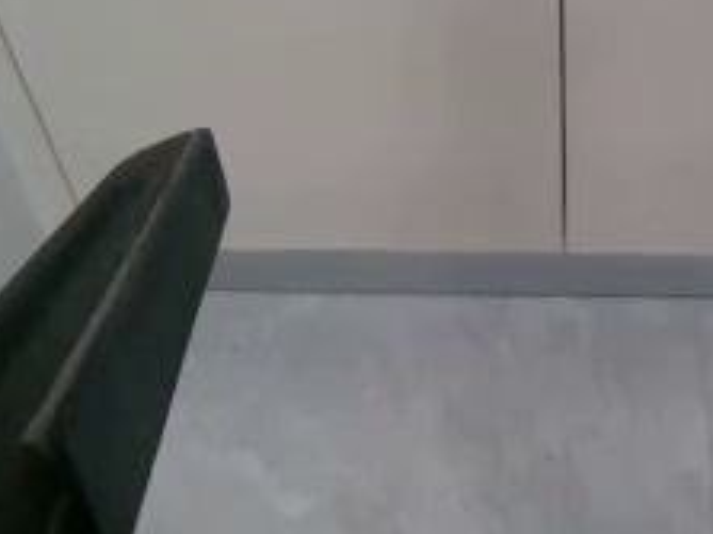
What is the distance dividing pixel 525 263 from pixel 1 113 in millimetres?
452

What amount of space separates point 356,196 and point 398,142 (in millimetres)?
72

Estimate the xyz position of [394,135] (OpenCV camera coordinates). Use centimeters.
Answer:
(3.2, -10.2, 80.4)

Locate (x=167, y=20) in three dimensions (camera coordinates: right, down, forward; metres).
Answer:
(-0.131, -0.177, 0.762)

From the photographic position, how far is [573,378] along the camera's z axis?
0.913 meters

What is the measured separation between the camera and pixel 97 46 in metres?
0.790

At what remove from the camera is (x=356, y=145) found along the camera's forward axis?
819 mm

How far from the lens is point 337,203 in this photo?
34.23 inches

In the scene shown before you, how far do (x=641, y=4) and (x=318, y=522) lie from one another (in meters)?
0.479

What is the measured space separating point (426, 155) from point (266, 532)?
1.078 ft

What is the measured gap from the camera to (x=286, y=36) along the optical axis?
2.470 ft

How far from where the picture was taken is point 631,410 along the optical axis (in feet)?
2.884

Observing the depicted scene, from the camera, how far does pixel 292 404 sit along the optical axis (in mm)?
944

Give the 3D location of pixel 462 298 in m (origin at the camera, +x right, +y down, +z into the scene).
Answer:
(0.103, 0.030, 0.988)

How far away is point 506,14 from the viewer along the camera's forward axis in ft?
2.314

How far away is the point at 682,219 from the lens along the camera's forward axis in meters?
0.819
